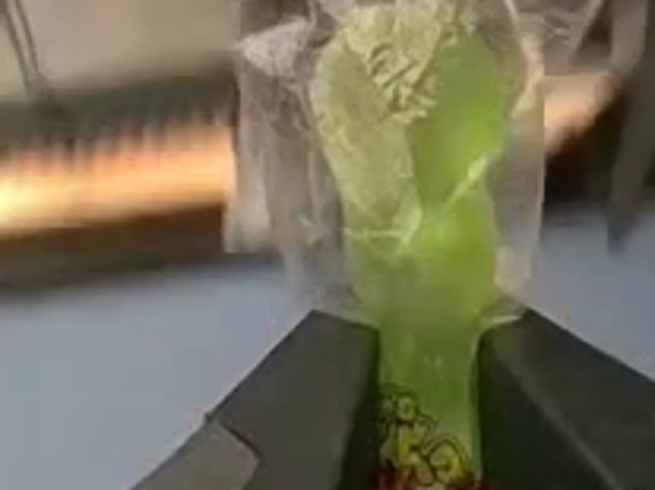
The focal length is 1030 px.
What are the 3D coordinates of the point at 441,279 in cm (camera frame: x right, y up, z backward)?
(1.2, -0.4, -10.9)

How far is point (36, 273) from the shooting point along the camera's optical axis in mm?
745

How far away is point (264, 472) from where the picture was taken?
68 millimetres

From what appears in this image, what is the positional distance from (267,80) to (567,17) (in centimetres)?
3.5

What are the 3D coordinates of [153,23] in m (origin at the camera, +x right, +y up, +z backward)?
(-0.621, 0.792, -3.608)

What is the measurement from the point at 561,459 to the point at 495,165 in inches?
1.72

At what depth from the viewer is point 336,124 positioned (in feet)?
0.37

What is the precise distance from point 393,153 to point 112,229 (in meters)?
0.69

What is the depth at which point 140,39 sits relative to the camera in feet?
11.39

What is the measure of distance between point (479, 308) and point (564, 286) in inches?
21.69

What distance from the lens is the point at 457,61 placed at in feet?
0.37

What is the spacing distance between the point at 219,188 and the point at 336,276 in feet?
2.27

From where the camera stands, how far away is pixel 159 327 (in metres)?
0.68

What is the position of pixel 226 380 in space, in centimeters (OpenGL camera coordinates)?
(-6.1, -8.1, -62.6)

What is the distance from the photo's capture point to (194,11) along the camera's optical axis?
142.92 inches

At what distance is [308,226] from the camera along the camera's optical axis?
114mm

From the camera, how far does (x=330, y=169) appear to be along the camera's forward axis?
0.371 ft
